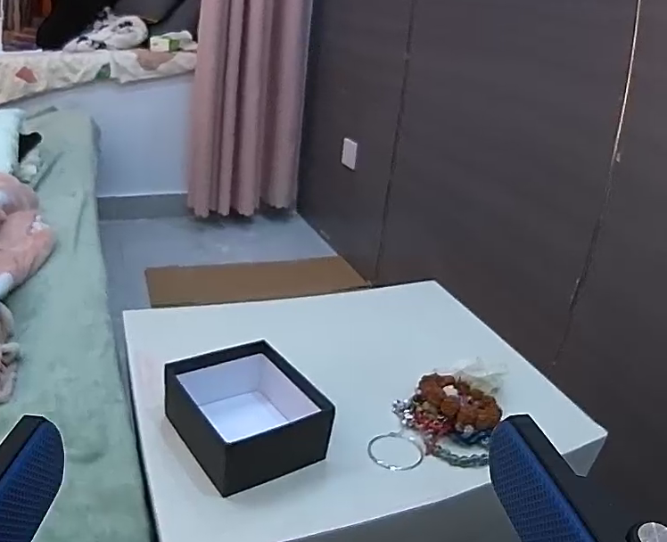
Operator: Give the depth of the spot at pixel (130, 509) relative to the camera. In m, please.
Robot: The depth is 0.374 m.
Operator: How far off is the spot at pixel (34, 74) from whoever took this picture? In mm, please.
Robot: Roughly 1627 mm from the viewpoint.
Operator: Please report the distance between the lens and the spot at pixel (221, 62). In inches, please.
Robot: Estimated at 68.9 in.
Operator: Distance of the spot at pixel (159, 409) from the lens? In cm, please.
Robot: 47.9 cm from the camera.
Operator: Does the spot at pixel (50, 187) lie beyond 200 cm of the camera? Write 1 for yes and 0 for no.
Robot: 0
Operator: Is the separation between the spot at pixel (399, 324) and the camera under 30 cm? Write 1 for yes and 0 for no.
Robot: 0
